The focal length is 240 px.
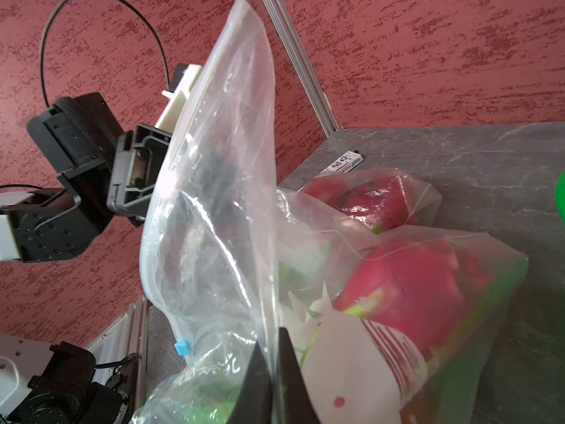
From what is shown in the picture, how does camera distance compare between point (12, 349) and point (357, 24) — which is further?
point (357, 24)

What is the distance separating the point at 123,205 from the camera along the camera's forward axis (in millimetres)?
174

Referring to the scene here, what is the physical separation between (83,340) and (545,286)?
0.92 meters

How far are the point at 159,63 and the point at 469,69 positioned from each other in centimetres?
62.5

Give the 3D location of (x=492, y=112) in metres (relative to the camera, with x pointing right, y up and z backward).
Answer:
(0.358, 0.159, -0.414)

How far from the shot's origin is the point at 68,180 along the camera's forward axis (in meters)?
0.22

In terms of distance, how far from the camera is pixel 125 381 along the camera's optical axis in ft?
1.43

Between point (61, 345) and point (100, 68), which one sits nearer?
point (61, 345)

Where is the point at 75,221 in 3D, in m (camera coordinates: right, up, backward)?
(-0.205, -0.009, -0.227)

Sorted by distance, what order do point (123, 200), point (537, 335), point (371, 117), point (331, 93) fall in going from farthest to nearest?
point (331, 93)
point (371, 117)
point (537, 335)
point (123, 200)

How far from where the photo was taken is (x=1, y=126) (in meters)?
0.45

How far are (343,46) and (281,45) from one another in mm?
194

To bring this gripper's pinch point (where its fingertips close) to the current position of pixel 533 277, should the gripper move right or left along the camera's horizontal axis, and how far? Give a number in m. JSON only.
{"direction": "right", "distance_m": 0.247}

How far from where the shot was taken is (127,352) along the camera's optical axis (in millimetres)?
516

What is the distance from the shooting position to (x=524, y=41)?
1.068 feet

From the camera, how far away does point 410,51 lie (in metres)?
0.45

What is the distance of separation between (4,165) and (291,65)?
0.71 metres

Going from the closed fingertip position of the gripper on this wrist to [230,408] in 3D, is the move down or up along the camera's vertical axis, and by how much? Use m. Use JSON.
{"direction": "down", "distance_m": 0.039}

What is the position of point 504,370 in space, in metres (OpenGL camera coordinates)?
(0.187, -0.124, -0.208)

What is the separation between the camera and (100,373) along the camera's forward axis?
19.81 inches

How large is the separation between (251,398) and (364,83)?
65.5cm

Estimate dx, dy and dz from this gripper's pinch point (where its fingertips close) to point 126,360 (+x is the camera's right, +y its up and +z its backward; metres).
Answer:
(-0.316, -0.233, -0.383)

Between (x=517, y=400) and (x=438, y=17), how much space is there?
466 mm

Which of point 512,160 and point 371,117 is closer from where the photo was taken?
point 512,160

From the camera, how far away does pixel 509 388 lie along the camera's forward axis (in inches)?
7.89

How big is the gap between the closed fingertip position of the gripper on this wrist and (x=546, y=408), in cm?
23.3

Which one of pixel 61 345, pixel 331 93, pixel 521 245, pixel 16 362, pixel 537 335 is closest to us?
pixel 537 335
